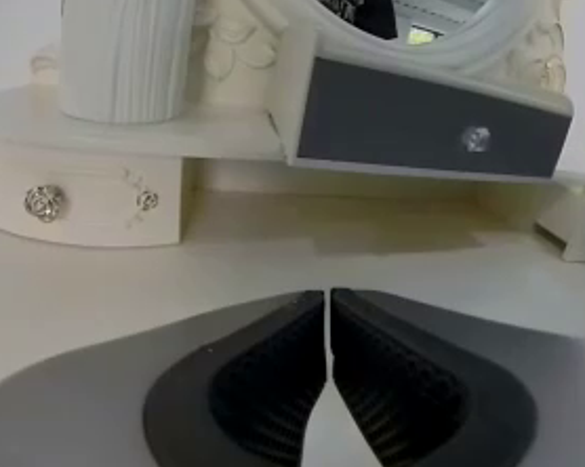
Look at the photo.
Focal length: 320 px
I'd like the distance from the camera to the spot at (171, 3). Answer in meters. It's 0.161 m away.
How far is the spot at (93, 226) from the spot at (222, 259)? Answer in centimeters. About 9.4 cm apart.
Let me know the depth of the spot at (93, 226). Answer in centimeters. 21.0 cm.
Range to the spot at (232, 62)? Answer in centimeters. The camera is 27.0 cm from the spot at (232, 62).
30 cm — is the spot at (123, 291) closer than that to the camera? yep
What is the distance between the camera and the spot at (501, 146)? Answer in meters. It's roughly 0.197 m from the lens.
